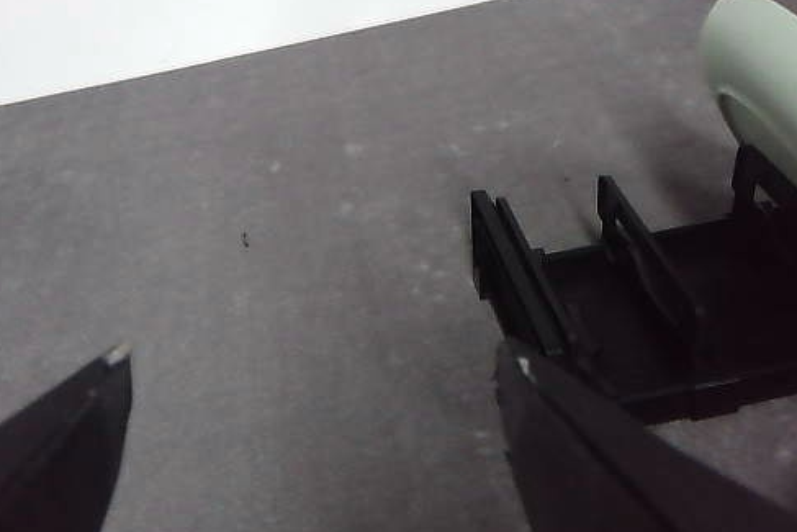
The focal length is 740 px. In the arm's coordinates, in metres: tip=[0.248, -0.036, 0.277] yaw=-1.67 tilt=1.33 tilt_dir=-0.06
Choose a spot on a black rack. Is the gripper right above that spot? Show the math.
Black rack: pixel (693, 321)
Going straight down, the gripper lands: below the picture
Offset right in the picture: about 0.142 m
Offset up in the picture: about 0.162 m
Picture right, in the arm's axes = (cos(yaw), sin(yaw)) = (cos(-1.67), sin(-1.67)) = (-0.099, -0.995)
Picture up, in the arm's axes = (-sin(yaw), cos(yaw)) = (0.995, -0.099)
Move = offset right * picture right + offset up * picture up = 0.142 * (-0.099, -0.995) + 0.162 * (0.995, -0.099) = (0.147, -0.157) m
New position = tip + move = (0.248, -0.036) + (0.147, -0.157) = (0.395, -0.193) m
Length of the move = sqrt(0.147^2 + (-0.157)^2) = 0.215 m
Lined up (within 0.02 m)? 0.215 >= 0.02, so no
